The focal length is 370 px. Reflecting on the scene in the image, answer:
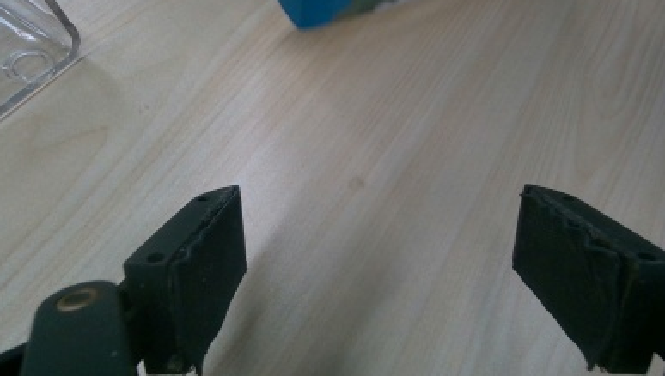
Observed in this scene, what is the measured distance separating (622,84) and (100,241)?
0.788 ft

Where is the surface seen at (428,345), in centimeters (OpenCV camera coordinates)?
(3.2, 5.3, 12.4)

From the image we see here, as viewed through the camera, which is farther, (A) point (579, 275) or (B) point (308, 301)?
(B) point (308, 301)

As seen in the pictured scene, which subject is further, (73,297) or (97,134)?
(97,134)

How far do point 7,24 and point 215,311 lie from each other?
148 mm

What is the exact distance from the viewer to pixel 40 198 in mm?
124

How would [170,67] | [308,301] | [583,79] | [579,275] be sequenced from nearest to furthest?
1. [579,275]
2. [308,301]
3. [170,67]
4. [583,79]

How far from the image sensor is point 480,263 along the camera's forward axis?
0.449 feet

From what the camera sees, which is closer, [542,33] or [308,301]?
[308,301]

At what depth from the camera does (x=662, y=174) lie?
16.5 centimetres

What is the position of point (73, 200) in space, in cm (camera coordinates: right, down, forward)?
(-8.6, 0.4, 12.5)

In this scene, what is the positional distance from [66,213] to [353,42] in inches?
5.08

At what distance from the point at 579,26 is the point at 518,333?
16.7 centimetres

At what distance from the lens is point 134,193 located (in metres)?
0.129

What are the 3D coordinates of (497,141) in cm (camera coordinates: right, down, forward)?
(7.1, -2.0, 15.8)

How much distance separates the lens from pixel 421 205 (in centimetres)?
14.2

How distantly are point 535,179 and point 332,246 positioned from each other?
9.1 cm

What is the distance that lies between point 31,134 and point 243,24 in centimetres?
8.9

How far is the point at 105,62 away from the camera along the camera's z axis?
14.5 centimetres

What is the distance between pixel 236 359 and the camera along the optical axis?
115 mm

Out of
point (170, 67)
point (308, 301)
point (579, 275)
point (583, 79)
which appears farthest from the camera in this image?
point (583, 79)

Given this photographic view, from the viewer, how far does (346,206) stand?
0.138 m

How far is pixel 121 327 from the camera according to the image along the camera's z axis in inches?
2.24
